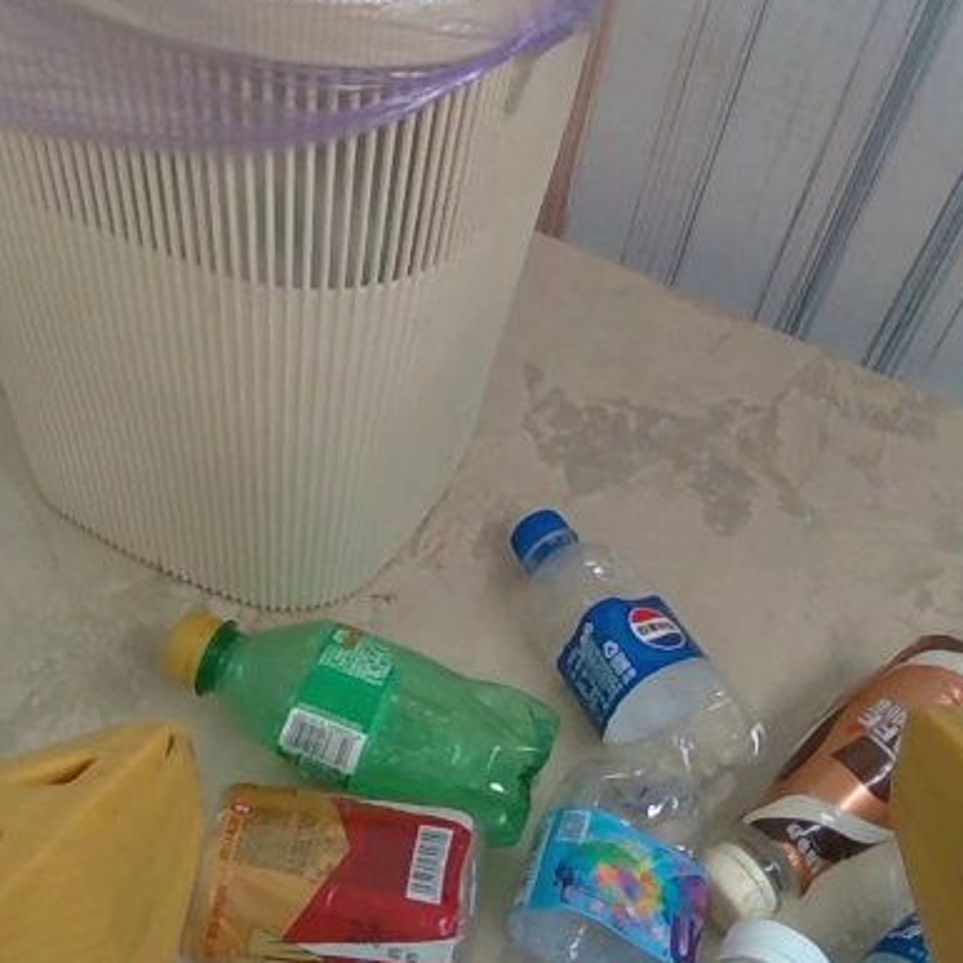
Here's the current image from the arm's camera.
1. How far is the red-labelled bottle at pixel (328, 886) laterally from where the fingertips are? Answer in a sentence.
For the fingers to line up with the red-labelled bottle at pixel (328, 886), the hand should shift 6.9cm left.
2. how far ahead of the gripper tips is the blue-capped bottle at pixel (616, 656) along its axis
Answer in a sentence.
The axial distance from the jaws to the blue-capped bottle at pixel (616, 656) is 25.9cm.
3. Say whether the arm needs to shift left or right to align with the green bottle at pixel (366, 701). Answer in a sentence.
Relative to the gripper, the green bottle at pixel (366, 701) is on the left.
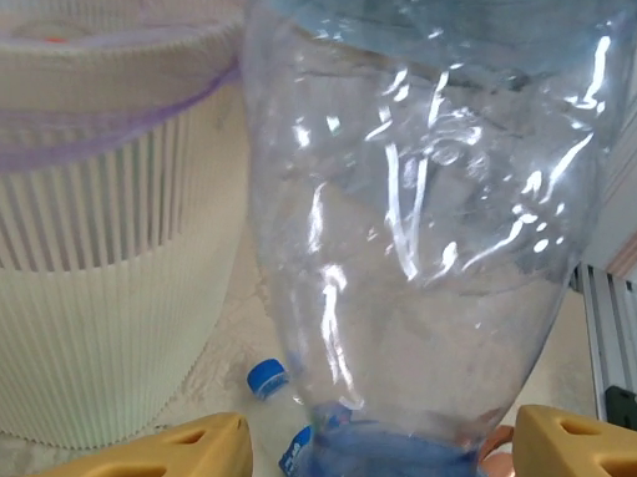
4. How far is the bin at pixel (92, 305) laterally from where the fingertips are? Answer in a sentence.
For the fingers to line up with the bin at pixel (92, 305), the hand should shift 13.6cm left.
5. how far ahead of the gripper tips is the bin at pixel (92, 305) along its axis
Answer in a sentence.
The axial distance from the jaws to the bin at pixel (92, 305) is 12.5cm.
